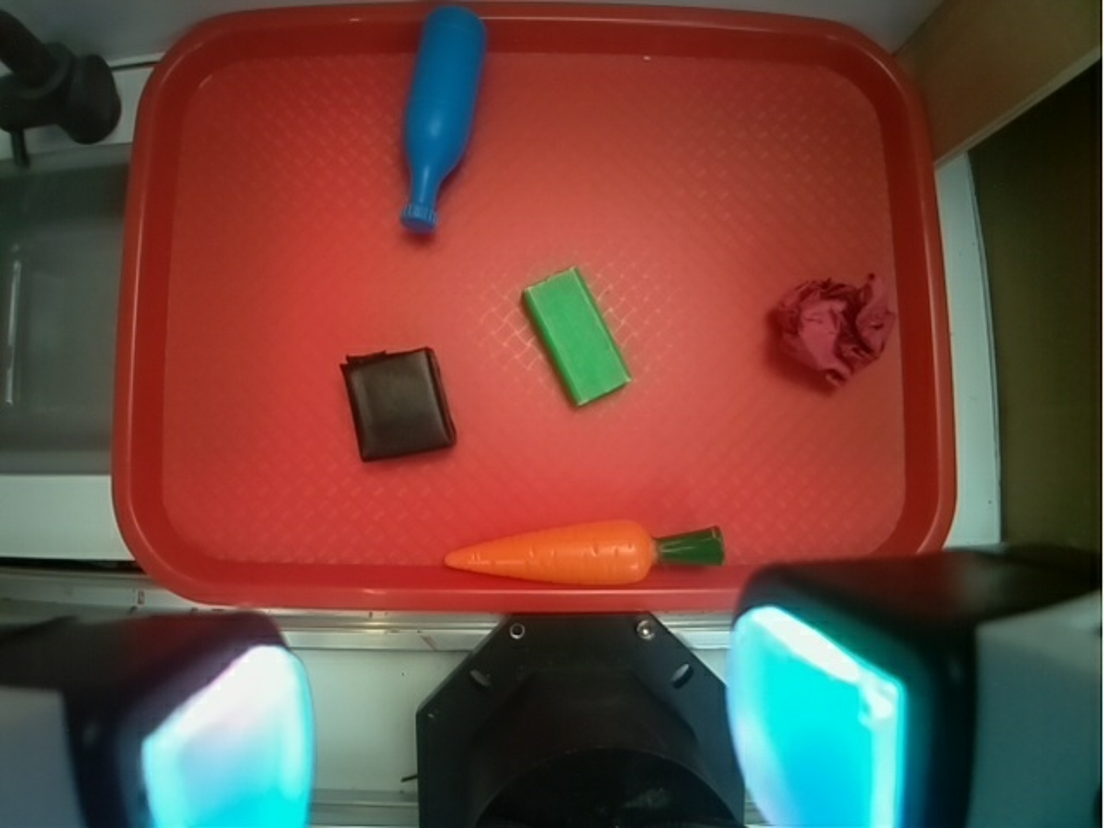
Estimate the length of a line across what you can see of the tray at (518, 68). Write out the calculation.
True size ≈ 41.2 cm
Edge pixels: (119, 307), (944, 307)
Size in the image = 944 - 119 = 825 px
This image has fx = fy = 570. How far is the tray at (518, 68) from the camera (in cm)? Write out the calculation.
Distance from the camera = focal length × true size / size in the image = 570 × 41.2 / 825 = 28.5 cm
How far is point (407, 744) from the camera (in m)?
0.27
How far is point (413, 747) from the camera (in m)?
0.27
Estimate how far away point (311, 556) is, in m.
0.27
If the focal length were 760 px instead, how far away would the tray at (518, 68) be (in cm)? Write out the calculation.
Distance from the camera = focal length × true size / size in the image = 760 × 41.2 / 825 = 38.0 cm
